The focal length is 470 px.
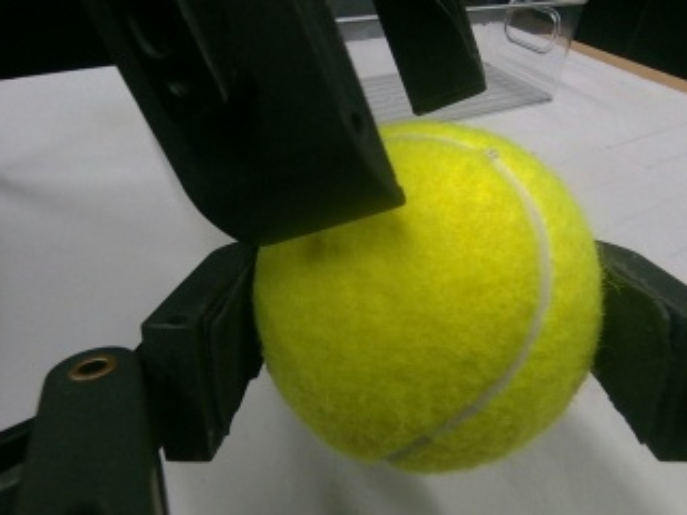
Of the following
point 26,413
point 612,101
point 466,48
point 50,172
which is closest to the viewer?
point 466,48

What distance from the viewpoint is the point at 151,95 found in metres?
0.049

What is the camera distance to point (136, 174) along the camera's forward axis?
26.2 cm

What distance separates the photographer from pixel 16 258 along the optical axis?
0.210 meters

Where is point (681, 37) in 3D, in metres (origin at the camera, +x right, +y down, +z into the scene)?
(0.894, -0.583, 1.156)

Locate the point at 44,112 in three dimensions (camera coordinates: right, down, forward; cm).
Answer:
(-19.4, -9.5, 31.9)

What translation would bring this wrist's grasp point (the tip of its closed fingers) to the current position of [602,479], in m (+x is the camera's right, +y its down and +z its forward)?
(0.058, 0.059, 0.020)

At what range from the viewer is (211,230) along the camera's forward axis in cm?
22.5

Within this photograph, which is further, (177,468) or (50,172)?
(50,172)

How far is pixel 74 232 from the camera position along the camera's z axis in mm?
224

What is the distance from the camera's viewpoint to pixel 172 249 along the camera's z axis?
0.702ft

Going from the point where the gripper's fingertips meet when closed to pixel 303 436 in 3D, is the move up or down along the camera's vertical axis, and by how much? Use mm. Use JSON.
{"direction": "down", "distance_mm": 49}

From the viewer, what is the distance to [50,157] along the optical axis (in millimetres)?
275

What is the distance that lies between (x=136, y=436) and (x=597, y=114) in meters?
0.372

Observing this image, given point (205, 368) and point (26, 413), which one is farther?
point (26, 413)

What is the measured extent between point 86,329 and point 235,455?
8.0 cm

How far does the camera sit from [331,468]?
0.137 meters

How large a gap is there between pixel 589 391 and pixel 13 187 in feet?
0.926

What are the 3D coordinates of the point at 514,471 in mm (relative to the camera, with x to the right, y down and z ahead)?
(51, 63, 134)

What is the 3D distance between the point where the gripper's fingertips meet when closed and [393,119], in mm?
212

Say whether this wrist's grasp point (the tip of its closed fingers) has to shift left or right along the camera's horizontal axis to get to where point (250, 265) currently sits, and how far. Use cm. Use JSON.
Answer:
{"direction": "left", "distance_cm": 3.4}

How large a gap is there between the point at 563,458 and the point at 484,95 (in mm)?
260

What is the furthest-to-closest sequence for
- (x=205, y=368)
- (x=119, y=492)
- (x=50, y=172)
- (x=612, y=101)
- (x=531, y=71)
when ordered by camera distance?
(x=612, y=101)
(x=531, y=71)
(x=50, y=172)
(x=205, y=368)
(x=119, y=492)

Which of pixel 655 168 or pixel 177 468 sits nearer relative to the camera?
pixel 177 468

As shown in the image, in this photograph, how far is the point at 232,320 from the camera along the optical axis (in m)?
0.074

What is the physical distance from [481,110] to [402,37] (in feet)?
0.697
